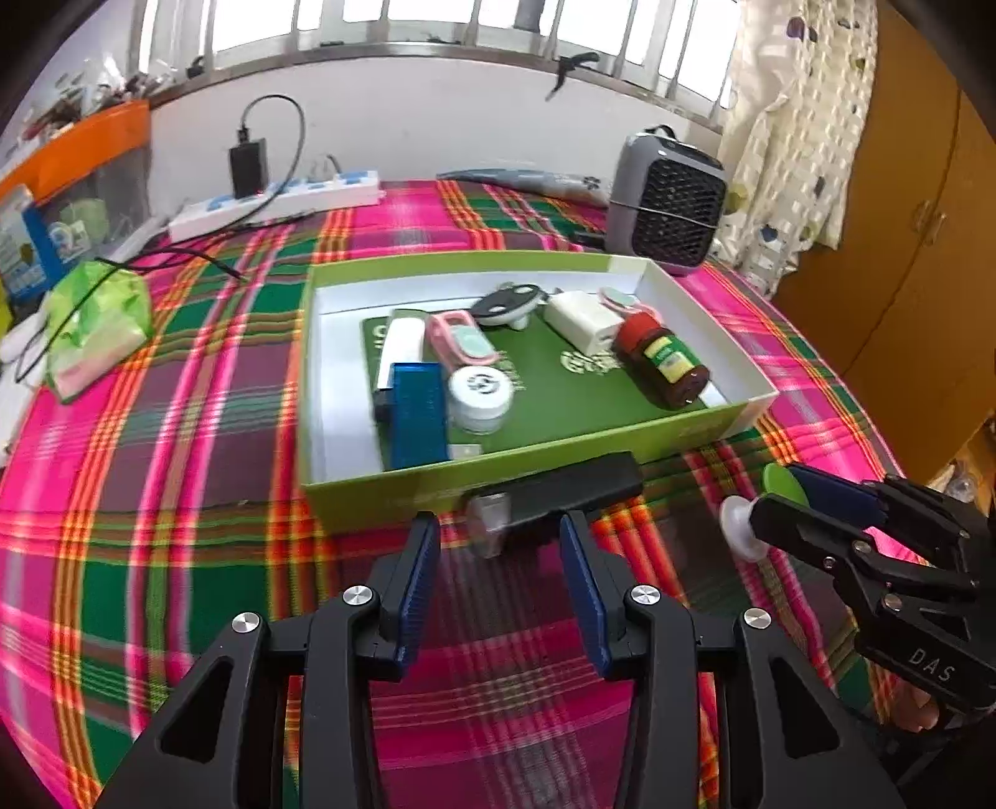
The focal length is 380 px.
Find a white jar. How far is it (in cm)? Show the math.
Pixel: (481, 399)
Endpoints: (481, 366), (481, 434)
Apparent size = 434 - 366 = 68 px
Actual size ≈ 3.0 cm
Depth = focal length × actual size / apparent size = 380 × 3.0 / 68 = 16.8 cm
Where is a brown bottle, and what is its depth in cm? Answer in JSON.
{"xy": [663, 358], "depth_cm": 19.0}
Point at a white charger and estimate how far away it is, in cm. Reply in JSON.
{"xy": [582, 321], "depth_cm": 21.0}
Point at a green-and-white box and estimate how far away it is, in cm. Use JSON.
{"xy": [704, 430], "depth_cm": 17.0}
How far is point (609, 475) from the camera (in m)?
0.14
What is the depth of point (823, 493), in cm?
12.1
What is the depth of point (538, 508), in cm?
12.5
